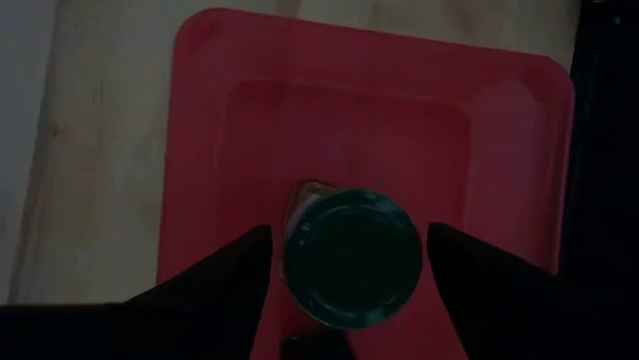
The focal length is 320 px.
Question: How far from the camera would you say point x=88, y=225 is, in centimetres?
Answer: 19.7

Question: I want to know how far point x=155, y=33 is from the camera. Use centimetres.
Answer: 19.9

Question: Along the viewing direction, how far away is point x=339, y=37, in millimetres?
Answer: 204

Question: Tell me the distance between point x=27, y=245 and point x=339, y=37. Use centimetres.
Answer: 23.0

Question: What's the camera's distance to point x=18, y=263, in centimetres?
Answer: 19.3

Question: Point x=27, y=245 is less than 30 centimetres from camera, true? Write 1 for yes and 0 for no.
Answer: 1

